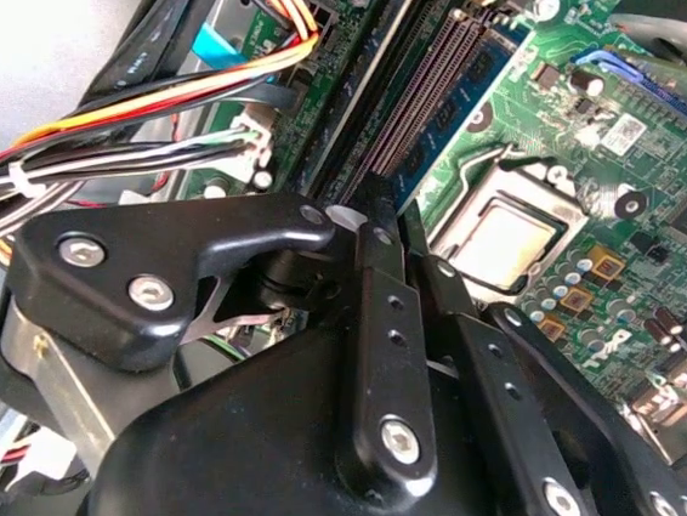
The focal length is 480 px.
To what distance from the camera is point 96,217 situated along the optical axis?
0.270 feet

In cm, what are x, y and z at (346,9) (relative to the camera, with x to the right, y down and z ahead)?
(0.1, -7.7, 14.6)

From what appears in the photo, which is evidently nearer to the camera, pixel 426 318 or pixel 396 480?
pixel 396 480

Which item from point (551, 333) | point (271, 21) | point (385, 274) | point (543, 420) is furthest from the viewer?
point (551, 333)

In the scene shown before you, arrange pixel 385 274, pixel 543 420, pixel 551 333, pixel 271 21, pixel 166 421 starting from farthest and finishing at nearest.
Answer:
1. pixel 551 333
2. pixel 271 21
3. pixel 385 274
4. pixel 543 420
5. pixel 166 421

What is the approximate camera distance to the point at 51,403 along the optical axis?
7.4 cm

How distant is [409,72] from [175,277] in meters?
0.109

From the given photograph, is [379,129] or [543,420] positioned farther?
[379,129]

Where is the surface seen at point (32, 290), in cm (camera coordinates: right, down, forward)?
(-4.6, 0.5, 7.0)

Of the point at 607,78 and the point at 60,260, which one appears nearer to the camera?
the point at 60,260

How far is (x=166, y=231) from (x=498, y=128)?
0.412 ft

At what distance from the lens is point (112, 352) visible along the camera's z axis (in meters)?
0.071

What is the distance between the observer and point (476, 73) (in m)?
0.146

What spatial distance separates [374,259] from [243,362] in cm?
4.8

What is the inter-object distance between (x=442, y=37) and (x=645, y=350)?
18.0 cm

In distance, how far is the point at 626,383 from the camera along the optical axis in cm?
24.2

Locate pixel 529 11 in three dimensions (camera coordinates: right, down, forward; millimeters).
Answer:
(58, -77, 148)

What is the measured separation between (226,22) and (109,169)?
7.1 cm

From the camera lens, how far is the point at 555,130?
0.170 m

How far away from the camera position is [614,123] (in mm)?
169

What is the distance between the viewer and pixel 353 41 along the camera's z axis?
0.492 ft

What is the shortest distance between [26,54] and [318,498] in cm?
18.5

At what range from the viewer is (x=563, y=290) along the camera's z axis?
20.0cm
